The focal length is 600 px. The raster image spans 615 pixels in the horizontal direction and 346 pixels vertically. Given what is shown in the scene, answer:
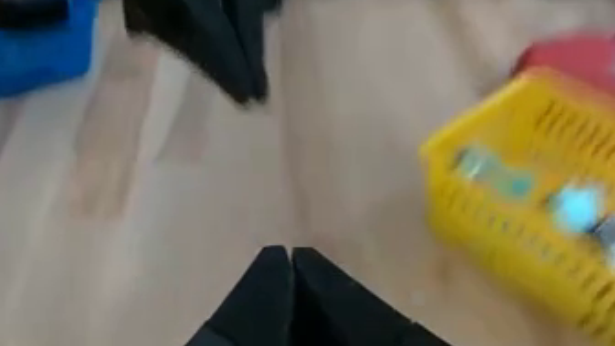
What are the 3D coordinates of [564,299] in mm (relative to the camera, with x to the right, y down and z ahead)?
(119, 59, 290)

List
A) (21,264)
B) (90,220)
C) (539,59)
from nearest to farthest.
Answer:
(21,264), (90,220), (539,59)

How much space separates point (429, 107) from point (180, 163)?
0.18 m

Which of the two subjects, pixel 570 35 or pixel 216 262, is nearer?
pixel 216 262

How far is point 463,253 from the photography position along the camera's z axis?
32.8 centimetres

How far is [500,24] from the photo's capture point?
53.5 centimetres

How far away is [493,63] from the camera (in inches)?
19.10

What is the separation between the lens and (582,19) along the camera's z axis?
55.4cm

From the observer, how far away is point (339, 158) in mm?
381

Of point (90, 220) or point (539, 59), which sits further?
point (539, 59)

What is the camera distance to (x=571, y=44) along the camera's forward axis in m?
0.46

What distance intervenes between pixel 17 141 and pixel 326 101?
211 mm

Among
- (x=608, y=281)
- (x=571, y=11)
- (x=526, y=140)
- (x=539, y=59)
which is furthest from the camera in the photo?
(x=571, y=11)

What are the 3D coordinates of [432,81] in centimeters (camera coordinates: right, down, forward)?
(9.2, -6.8, 46.0)

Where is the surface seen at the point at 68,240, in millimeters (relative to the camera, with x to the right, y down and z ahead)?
(-129, 37, 311)

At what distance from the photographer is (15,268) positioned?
0.964 feet

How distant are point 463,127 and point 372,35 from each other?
8.03 inches

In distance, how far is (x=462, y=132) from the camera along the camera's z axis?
326 millimetres

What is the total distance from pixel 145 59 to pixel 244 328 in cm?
41.5

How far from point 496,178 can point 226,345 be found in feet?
0.91

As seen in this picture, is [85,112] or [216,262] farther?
[85,112]

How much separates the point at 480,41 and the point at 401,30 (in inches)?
2.55

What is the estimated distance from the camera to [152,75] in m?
0.44
